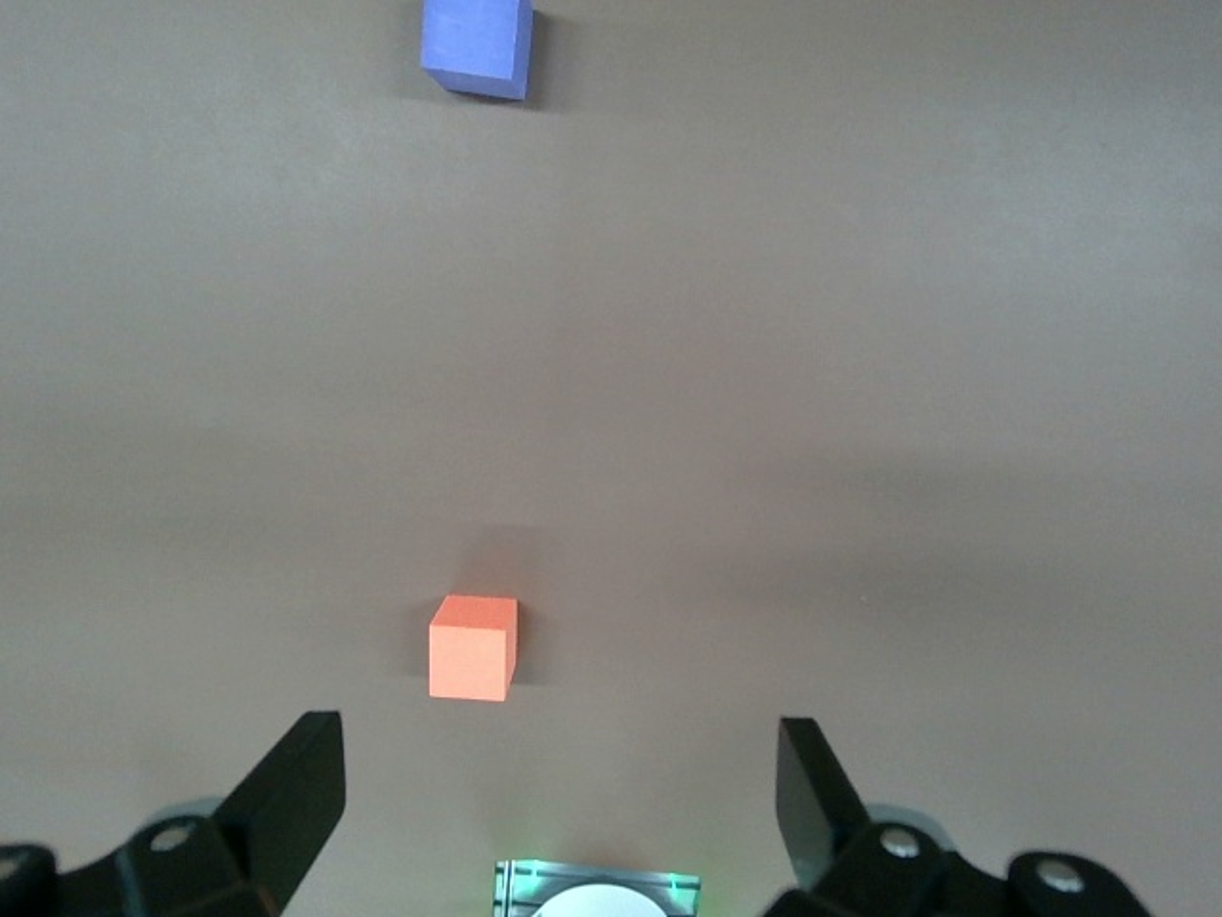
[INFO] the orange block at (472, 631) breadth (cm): 6.7
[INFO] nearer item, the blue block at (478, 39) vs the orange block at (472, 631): blue block
